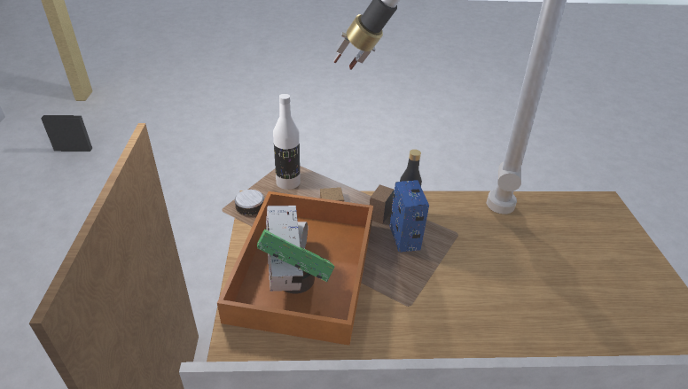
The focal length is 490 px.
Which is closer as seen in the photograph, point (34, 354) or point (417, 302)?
point (417, 302)

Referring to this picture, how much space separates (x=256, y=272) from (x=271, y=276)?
17.0 cm

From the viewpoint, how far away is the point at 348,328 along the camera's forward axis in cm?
105.8

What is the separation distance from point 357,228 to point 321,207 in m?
0.118

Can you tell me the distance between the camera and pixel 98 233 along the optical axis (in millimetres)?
1066

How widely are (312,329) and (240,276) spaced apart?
0.236 meters

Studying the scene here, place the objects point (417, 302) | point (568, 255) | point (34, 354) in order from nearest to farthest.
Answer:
point (417, 302) < point (568, 255) < point (34, 354)

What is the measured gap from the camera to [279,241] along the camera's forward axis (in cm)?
109.8

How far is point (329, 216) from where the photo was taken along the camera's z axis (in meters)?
1.395

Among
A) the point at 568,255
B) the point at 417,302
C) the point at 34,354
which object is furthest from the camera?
the point at 34,354

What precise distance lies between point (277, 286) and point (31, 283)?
1620 millimetres

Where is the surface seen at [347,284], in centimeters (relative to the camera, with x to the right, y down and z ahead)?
(1.0, 22.6, 122.7)

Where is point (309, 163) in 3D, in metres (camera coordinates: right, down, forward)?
(-0.205, -0.186, 2.939)

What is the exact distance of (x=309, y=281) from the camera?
1.197m

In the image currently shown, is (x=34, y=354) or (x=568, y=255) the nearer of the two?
(x=568, y=255)

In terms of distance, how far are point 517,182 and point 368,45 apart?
1.866ft

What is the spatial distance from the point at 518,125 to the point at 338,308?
2.199 feet

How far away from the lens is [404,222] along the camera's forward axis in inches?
49.50

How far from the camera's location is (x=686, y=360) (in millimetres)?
939

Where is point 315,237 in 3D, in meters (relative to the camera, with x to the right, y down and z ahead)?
(-0.080, 0.118, 1.354)

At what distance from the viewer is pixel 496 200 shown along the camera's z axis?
145.7 centimetres

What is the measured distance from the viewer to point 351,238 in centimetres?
135.5
